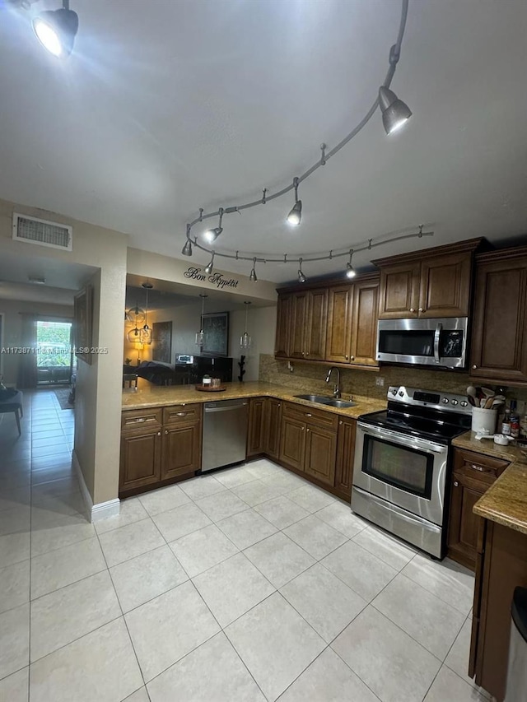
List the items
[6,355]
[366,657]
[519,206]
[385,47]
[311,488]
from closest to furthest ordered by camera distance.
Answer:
[385,47], [366,657], [519,206], [311,488], [6,355]

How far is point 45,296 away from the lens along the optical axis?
5324 millimetres

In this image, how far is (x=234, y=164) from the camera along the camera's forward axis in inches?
57.9

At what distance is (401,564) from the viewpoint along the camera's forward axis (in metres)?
2.12

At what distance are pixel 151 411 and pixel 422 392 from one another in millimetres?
2663

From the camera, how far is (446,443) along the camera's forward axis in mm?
2117

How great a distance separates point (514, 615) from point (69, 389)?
843 cm

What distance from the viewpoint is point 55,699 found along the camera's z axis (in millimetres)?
1227

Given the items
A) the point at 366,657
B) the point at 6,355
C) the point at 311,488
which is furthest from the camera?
the point at 6,355

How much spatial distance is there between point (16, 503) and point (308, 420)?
289cm

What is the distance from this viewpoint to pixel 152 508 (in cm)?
264

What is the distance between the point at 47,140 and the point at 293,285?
2.98 m

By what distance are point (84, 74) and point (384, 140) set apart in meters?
1.18

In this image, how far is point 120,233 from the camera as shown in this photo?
8.02 ft

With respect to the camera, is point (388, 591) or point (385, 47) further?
point (388, 591)

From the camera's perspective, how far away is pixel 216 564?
79.3 inches

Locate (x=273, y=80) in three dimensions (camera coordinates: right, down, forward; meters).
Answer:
(0.04, -0.95, 1.00)

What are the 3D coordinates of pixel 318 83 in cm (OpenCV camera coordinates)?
(19, -94, 100)

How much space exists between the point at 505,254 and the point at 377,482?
6.84 feet

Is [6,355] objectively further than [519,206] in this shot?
Yes

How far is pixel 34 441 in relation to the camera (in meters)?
4.05

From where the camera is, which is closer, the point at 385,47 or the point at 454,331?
the point at 385,47

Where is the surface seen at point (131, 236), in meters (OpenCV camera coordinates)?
(-1.16, -1.01, 2.52)
